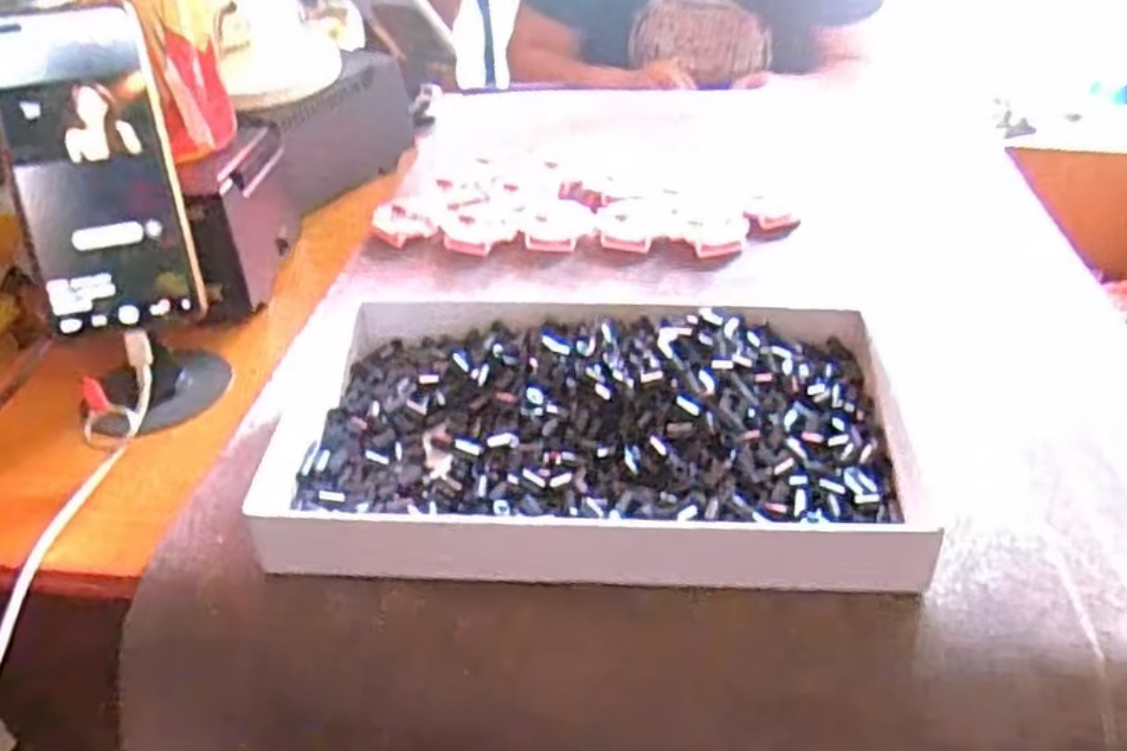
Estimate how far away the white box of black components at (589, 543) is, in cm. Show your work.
Edges: (242, 503), (942, 525)
Actual size ≈ 34.4 cm
Size in the image = sqrt((942 - 242)^2 + (525 - 503)^2) = 700 px
Focal length ≈ 880 px
Depth = focal length * actual size / size in the image = 880 * 34.4 / 700 = 43.2 cm
